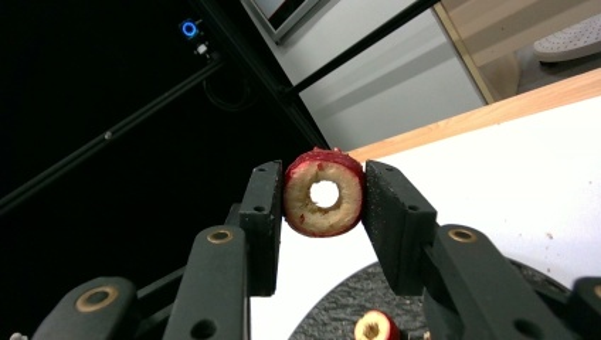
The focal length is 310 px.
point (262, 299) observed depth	37 centimetres
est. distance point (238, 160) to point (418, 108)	90 centimetres
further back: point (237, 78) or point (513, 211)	point (237, 78)
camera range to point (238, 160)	141 centimetres
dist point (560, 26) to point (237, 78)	130 centimetres
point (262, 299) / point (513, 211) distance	27 centimetres
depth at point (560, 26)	114 centimetres
